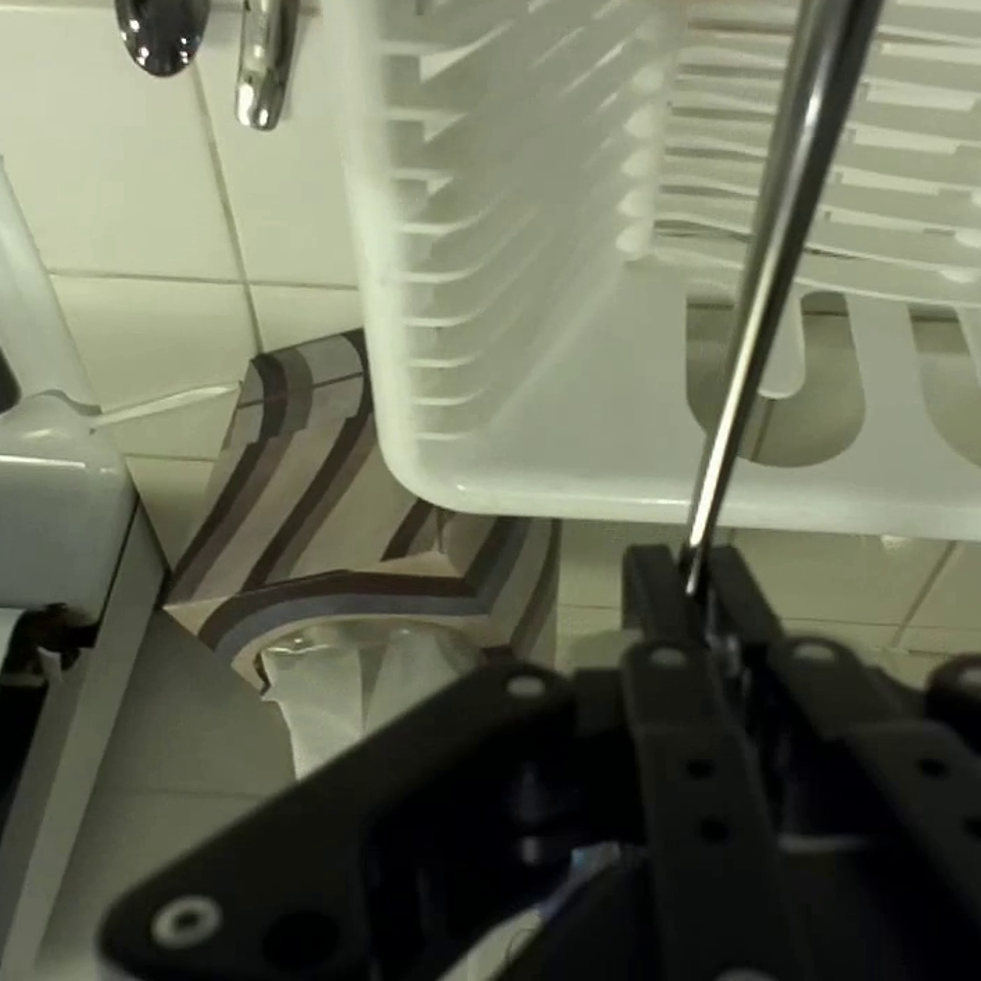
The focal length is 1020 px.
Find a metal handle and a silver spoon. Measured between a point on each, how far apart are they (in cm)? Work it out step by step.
Metal handle: pixel (269, 25), depth: about 33.0 cm
Silver spoon: pixel (176, 32), depth: about 32.0 cm
Offset across the image: about 2.8 cm
Depth offset = 33.0 - 32.0 = 1.0 cm
Straight-line distance = sqrt(offset across the image^2 + depth offset^2) = sqrt(2.8^2 + 1.0^2) = 3.0 cm
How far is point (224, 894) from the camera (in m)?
0.09
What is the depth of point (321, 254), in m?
0.41
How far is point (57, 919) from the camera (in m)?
0.50
